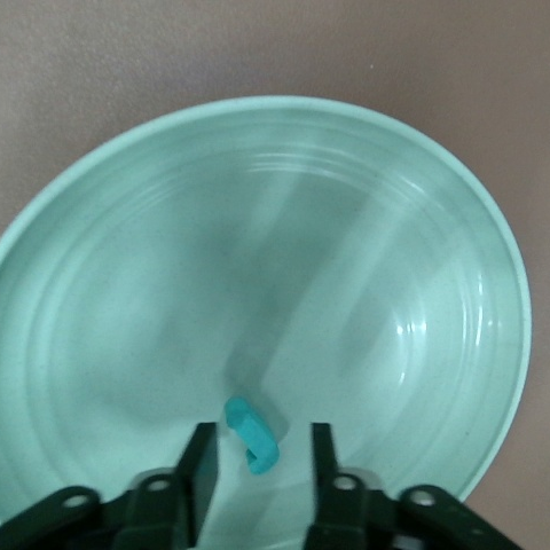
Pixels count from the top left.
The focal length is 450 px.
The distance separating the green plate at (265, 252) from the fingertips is 72 mm.
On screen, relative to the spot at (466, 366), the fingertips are lower.
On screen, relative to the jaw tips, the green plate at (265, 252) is higher.
